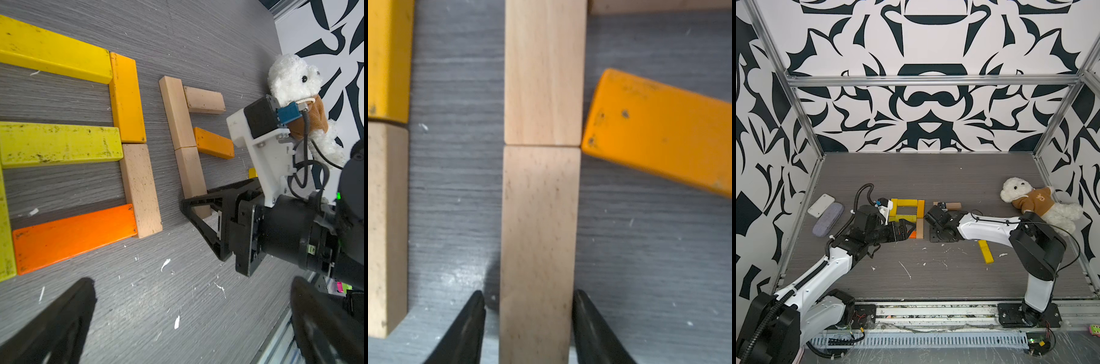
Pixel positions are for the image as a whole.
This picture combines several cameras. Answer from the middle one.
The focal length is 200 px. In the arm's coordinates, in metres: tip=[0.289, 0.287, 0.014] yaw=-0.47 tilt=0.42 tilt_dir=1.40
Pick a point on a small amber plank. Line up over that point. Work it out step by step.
Small amber plank: pixel (705, 141)
Spot straight below the gripper: (535, 299)
Offset right in the image ≈ 0.063 m
Offset up in the image ≈ 0.067 m
Image right, in the arm's axes = (cos(yaw), sin(yaw)) = (cos(-0.47), sin(-0.47)) = (0.892, -0.453)
Image up, in the arm's axes = (-sin(yaw), cos(yaw)) = (0.453, 0.892)
Move = offset right · image right + offset up · image up = 0.063 · (0.892, -0.453) + 0.067 · (0.453, 0.892) = (0.087, 0.031) m
New position = tip + move = (0.289, 0.287) + (0.087, 0.031) = (0.376, 0.318) m
Length of the move = √(0.087² + 0.031²) = 0.092 m
Lined up already (within 0.02 m)? 0.092 ≥ 0.02, so no
